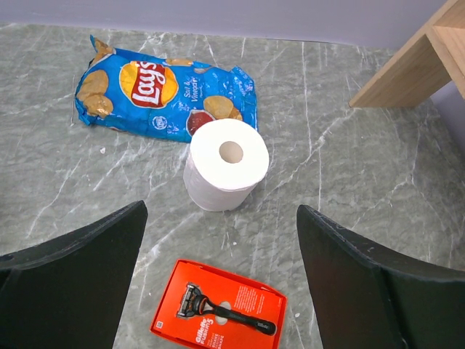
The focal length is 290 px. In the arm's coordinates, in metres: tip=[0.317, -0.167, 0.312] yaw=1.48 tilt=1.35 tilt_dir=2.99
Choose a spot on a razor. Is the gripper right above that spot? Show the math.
Razor: pixel (196, 305)
Where the gripper would land: (173, 276)
Error right in the image ≈ 0.035 m
Error up in the image ≈ -0.036 m
Image right, in the arm's axes = (cos(yaw), sin(yaw)) = (cos(1.48), sin(1.48)) = (0.091, 0.996)
Image up, in the arm's axes = (-sin(yaw), cos(yaw)) = (-0.996, 0.091)
Move = error right * image right + error up * image up = 0.035 * (0.091, 0.996) + (-0.036) * (-0.996, 0.091) = (0.039, 0.032) m
Goal = tip + move = (0.317, -0.167) + (0.039, 0.032) = (0.356, -0.135) m
Distance to move = sqrt(0.039^2 + 0.032^2) = 0.050 m
Lined up (within 0.02 m)? 0.050 >= 0.02, so no
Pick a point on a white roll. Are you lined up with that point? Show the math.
White roll: pixel (228, 160)
Where the gripper would land: (173, 276)
Error right in the image ≈ 0.056 m
Error up in the image ≈ 0.153 m
Image right, in the arm's axes = (cos(yaw), sin(yaw)) = (cos(1.48), sin(1.48)) = (0.091, 0.996)
Image up, in the arm's axes = (-sin(yaw), cos(yaw)) = (-0.996, 0.091)
Move = error right * image right + error up * image up = 0.056 * (0.091, 0.996) + 0.153 * (-0.996, 0.091) = (-0.147, 0.070) m
Goal = tip + move = (0.317, -0.167) + (-0.147, 0.070) = (0.170, -0.097) m
Distance to move = sqrt((-0.147)^2 + 0.070^2) = 0.163 m
Lined up (within 0.02 m)? 0.163 >= 0.02, so no
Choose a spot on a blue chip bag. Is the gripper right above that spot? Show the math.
Blue chip bag: pixel (144, 94)
Where the gripper would land: (173, 276)
Error right in the image ≈ -0.079 m
Error up in the image ≈ 0.277 m
Image right, in the arm's axes = (cos(yaw), sin(yaw)) = (cos(1.48), sin(1.48)) = (0.091, 0.996)
Image up, in the arm's axes = (-sin(yaw), cos(yaw)) = (-0.996, 0.091)
Move = error right * image right + error up * image up = -0.079 * (0.091, 0.996) + 0.277 * (-0.996, 0.091) = (-0.283, -0.053) m
Goal = tip + move = (0.317, -0.167) + (-0.283, -0.053) = (0.034, -0.220) m
Distance to move = sqrt((-0.283)^2 + (-0.053)^2) = 0.288 m
Lined up (within 0.02 m)? 0.288 >= 0.02, so no
